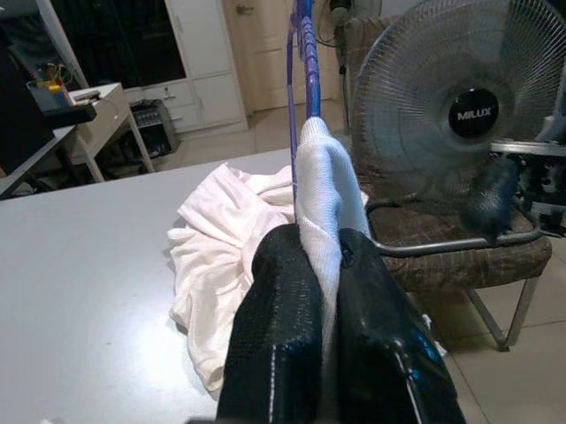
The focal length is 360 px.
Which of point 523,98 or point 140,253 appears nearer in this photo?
point 140,253

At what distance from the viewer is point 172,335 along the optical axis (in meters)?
0.408

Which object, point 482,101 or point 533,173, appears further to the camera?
point 482,101

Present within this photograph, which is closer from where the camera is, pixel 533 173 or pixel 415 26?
pixel 533 173

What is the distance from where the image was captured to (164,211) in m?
0.634

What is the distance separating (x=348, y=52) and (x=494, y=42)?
428mm

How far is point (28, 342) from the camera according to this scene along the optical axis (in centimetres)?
43.5

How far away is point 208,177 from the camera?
1.998 ft

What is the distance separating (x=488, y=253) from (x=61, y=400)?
87.1 cm

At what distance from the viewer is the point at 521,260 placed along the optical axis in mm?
847

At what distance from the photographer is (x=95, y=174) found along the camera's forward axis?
1280 millimetres

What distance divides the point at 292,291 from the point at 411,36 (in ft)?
2.555

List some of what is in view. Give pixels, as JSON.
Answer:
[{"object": "hanger", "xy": [302, 53]}]

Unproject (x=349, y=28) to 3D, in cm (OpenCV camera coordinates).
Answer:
(18.3, -53.1, 102.3)

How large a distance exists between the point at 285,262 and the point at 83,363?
0.429 m

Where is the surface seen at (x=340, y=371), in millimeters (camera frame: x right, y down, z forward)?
(10, 28, 64)

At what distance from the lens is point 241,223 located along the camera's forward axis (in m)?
0.527

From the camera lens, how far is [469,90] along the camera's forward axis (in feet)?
2.334
